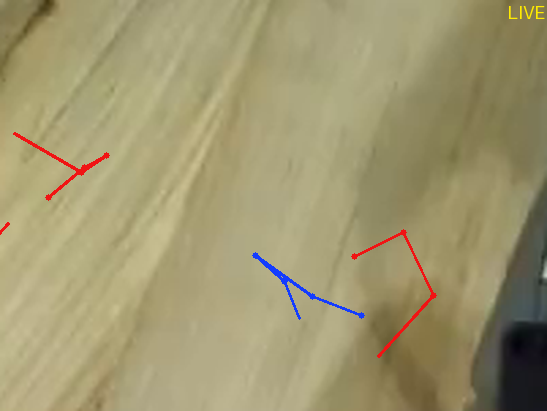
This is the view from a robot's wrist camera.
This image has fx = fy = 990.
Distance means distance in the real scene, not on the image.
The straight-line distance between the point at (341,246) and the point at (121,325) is 2.4 inches.
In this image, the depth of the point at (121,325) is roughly 10.5 inches.
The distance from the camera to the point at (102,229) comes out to 11.1 inches.
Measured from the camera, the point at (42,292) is 10.7 inches away.
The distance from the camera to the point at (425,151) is 11.4 inches.
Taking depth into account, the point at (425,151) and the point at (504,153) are 0.9 inches apart.
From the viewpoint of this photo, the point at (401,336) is 10.3 inches away.
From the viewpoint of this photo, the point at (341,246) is 10.8 inches away.
